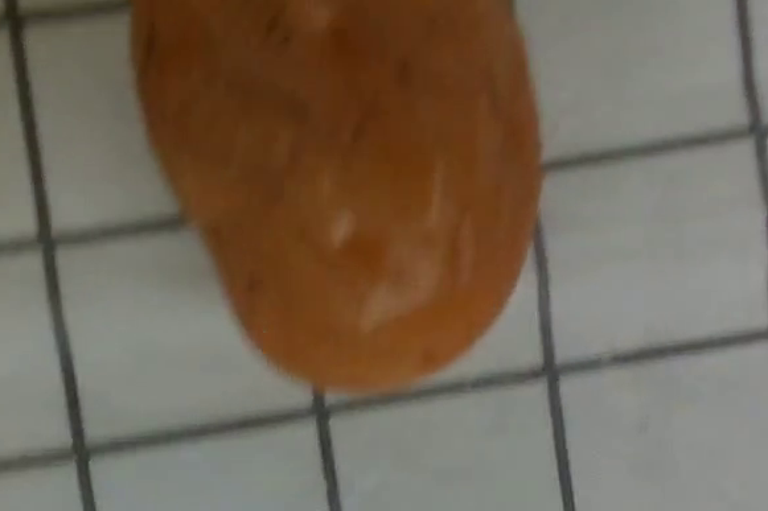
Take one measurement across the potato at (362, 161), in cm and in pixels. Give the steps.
Physical size ≈ 6.3 cm
Opposite edges: (160, 161), (538, 161)
Size in the image = 538 - 160 = 378 px
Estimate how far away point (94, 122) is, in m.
0.232
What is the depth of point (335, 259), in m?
0.189
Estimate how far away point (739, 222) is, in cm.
24.9
